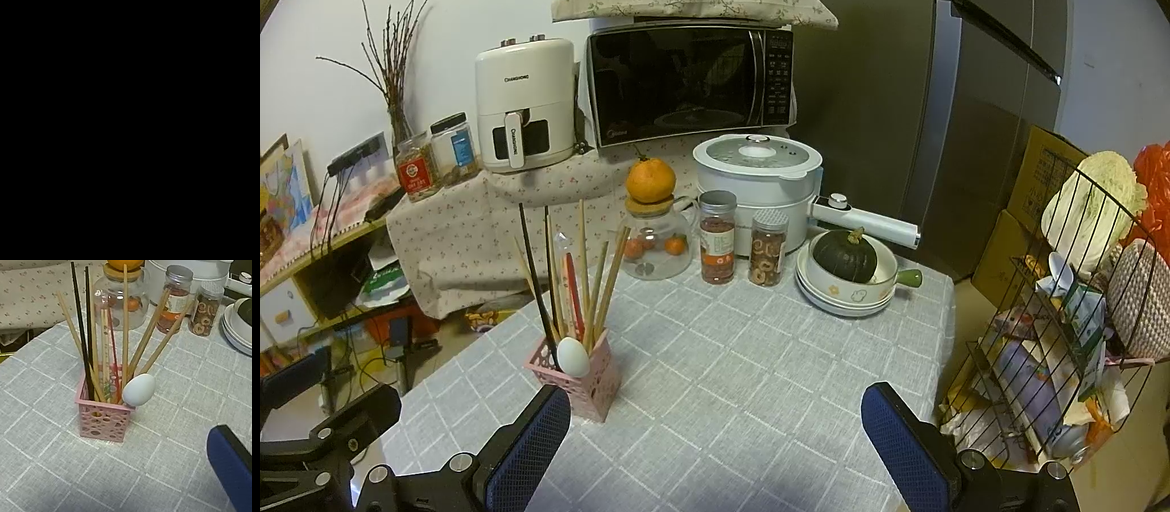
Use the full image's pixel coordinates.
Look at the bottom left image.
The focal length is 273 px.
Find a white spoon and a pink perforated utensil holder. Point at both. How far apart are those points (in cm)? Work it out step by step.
White spoon: pixel (138, 389), depth: about 30.0 cm
Pink perforated utensil holder: pixel (104, 420), depth: about 36.7 cm
Gap across the image: about 6.2 cm
Depth gap = 36.7 - 30.0 = 6.7 cm
Straight-line distance = sqrt(gap across the image^2 + depth gap^2) = sqrt(6.2^2 + 6.7^2) = 9.1 cm
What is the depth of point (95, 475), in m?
0.360
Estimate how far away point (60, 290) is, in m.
0.786
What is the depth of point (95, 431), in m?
0.390
